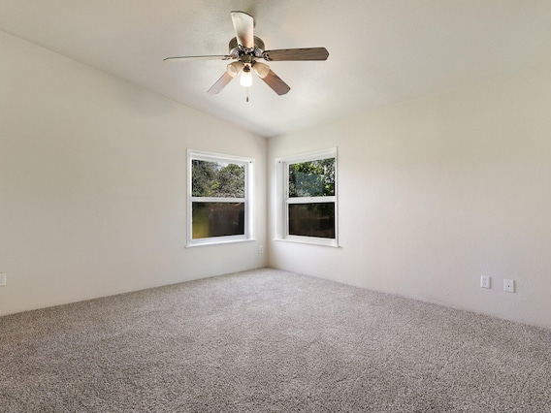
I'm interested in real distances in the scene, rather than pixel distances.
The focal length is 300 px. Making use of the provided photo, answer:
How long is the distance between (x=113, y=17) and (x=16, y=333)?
2.66 meters

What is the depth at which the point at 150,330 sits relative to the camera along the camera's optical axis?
8.15 feet

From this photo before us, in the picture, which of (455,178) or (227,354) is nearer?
(227,354)

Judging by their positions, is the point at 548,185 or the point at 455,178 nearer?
the point at 548,185

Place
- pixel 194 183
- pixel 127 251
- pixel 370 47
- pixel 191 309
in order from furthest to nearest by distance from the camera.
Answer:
pixel 194 183 > pixel 127 251 > pixel 191 309 > pixel 370 47

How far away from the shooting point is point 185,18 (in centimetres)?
234

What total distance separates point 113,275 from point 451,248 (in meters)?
3.67

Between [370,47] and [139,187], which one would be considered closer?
[370,47]

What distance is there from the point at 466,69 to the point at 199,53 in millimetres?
2376

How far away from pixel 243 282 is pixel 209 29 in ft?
9.51

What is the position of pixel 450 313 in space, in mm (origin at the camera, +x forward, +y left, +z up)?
(2876, -1646, -1009)

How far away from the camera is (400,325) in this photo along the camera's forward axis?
2598mm

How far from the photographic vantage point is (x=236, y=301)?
3222 mm

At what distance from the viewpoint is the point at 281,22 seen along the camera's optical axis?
2.29 meters

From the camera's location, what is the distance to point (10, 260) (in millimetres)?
2833

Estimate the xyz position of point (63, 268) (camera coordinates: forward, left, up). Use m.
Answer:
(3.13, 2.22, -0.64)

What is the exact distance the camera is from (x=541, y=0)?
185cm

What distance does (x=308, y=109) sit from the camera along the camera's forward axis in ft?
12.3

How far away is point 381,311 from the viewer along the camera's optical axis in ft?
9.61

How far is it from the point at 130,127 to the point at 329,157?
2582mm

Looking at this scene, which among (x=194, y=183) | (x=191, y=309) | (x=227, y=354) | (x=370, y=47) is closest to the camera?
(x=227, y=354)

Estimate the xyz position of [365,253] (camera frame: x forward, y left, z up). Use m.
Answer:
(3.75, -1.10, -0.58)

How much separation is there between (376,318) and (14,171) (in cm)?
366
